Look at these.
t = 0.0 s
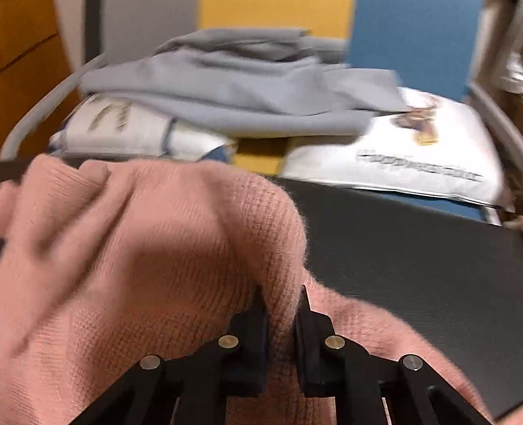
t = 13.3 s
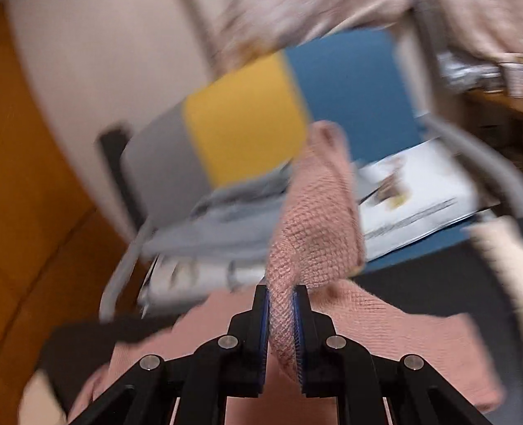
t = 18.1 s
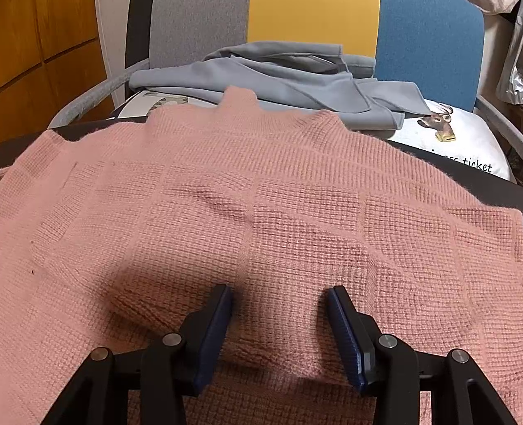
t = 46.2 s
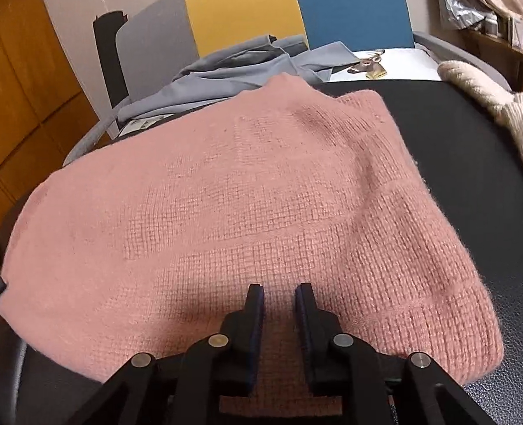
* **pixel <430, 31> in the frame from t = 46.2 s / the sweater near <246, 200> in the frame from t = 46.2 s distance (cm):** 123
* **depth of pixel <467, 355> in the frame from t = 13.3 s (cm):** 18
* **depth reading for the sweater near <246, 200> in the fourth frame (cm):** 15
